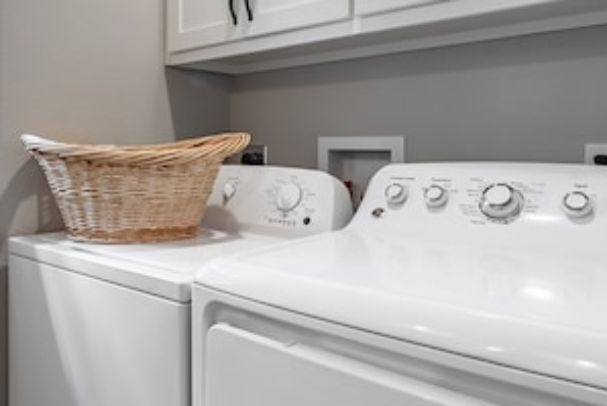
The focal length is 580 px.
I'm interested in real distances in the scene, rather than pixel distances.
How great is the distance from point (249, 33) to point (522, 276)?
3.38ft

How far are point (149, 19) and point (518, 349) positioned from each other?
1.56 metres

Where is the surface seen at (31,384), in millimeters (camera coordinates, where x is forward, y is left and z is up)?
(1435, 703, -465)

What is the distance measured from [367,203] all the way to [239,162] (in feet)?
2.47

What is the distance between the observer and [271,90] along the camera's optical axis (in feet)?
6.79

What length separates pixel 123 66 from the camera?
5.88 feet

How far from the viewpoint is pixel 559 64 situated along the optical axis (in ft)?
5.12

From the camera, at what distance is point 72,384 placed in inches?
51.6

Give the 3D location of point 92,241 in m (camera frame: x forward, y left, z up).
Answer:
(1.41, 0.53, -0.10)

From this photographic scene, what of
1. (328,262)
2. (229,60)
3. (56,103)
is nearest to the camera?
(328,262)

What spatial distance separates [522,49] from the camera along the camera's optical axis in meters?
1.60

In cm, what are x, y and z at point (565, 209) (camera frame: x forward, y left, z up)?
(125, -48, 0)

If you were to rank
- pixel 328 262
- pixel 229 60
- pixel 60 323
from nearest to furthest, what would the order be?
pixel 328 262 < pixel 60 323 < pixel 229 60

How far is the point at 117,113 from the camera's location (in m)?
1.78

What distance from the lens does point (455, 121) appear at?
5.58ft

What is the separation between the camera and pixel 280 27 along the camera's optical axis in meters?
1.62

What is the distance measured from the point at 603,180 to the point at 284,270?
67 centimetres

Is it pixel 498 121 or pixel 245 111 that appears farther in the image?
pixel 245 111

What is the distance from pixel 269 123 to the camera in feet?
6.83

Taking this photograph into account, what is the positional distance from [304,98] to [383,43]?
36 cm

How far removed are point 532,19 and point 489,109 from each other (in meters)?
0.25

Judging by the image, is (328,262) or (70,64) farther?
(70,64)

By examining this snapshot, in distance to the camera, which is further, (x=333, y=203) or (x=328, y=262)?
(x=333, y=203)
